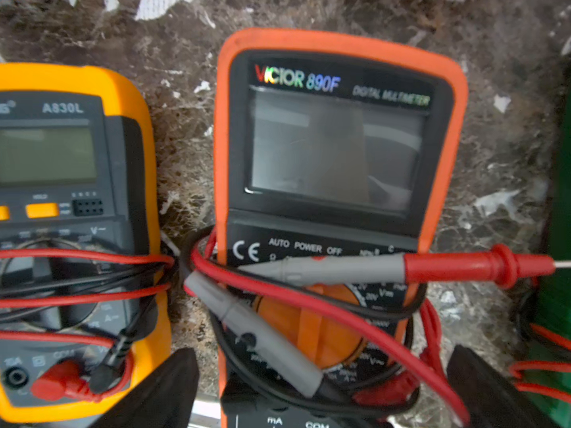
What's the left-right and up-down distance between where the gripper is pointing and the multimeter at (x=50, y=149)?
Left 10.8 cm, up 6.2 cm

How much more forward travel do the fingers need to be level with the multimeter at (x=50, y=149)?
4.1 cm

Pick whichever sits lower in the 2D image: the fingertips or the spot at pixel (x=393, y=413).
The spot at pixel (x=393, y=413)

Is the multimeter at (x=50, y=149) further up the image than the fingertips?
Yes

